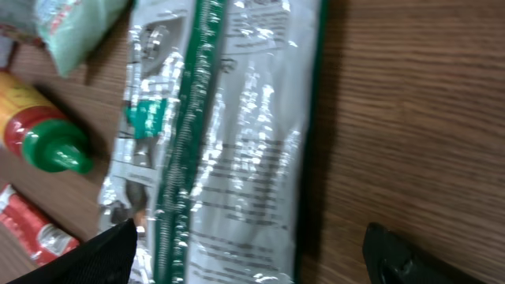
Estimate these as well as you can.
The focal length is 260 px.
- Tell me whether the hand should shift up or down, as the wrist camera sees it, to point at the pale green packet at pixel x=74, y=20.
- Up
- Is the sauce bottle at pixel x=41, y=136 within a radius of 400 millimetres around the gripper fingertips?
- Yes
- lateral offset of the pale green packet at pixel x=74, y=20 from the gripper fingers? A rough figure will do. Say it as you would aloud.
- One hundred thirty-three millimetres to the left
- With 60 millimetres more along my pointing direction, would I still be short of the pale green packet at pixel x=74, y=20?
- Yes
